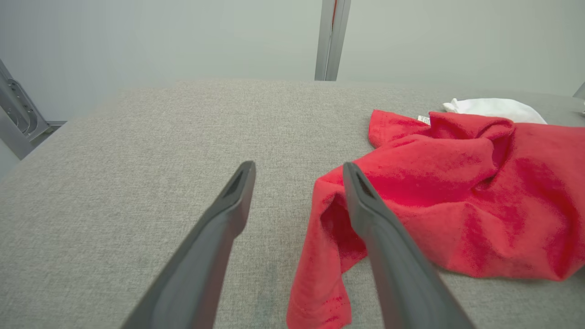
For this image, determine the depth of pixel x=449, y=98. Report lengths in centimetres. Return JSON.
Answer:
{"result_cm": 36.5}
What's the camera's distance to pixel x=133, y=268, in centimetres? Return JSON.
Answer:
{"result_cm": 14.7}
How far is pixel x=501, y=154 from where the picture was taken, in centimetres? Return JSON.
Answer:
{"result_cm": 20.4}
